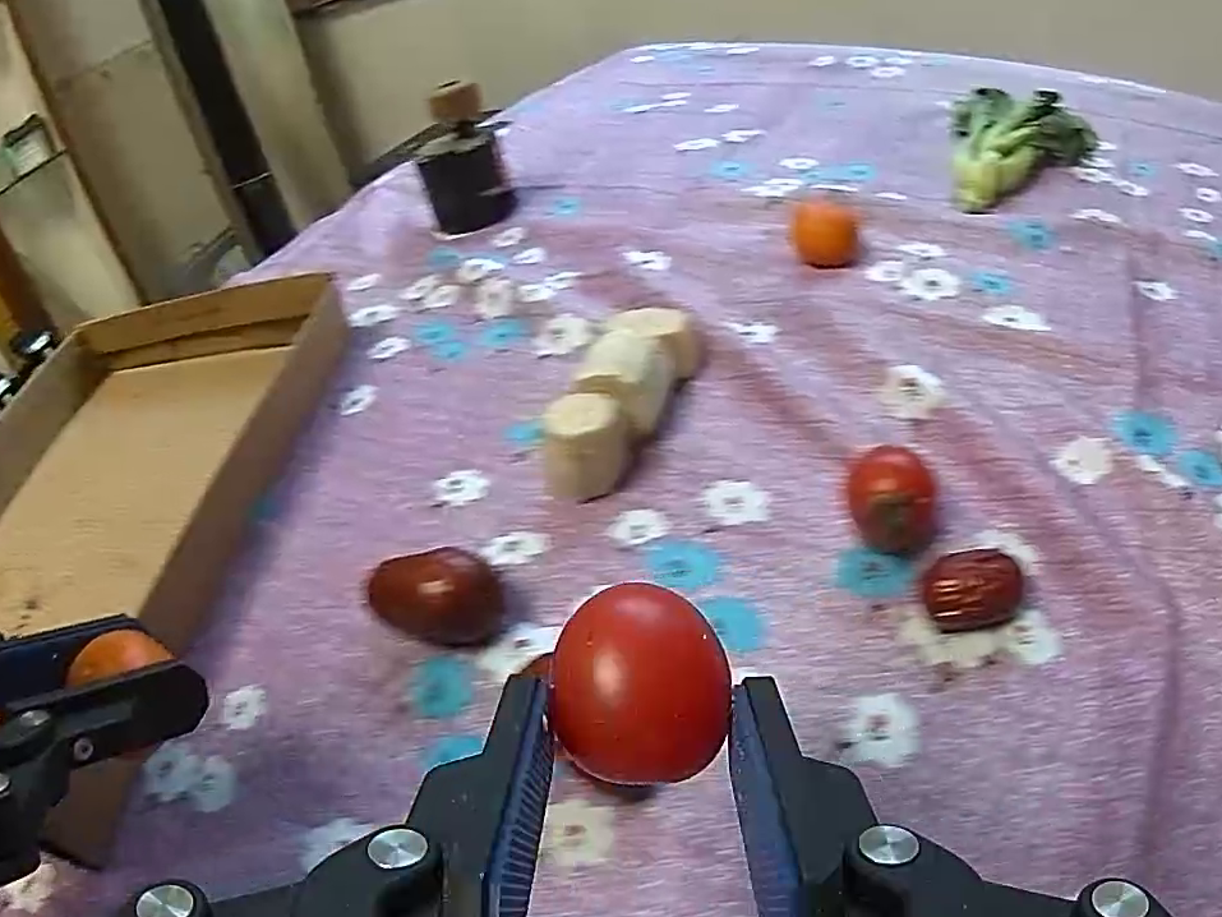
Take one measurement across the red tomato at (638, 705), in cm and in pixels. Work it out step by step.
Actual size ≈ 3.2 cm
Endpoints: (633, 783), (648, 583)
Apparent size = √((648 - 633)² + (783 - 583)²) = 201 px
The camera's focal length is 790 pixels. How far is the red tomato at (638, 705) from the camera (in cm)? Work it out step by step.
Depth = focal length × actual size / apparent size = 790 × 3.2 / 201 = 12.6 cm
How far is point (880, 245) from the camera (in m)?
0.354
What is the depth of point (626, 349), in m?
0.277
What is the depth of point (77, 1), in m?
1.378
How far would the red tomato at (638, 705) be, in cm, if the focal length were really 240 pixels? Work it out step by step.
Depth = focal length × actual size / apparent size = 240 × 3.2 / 201 = 3.8 cm
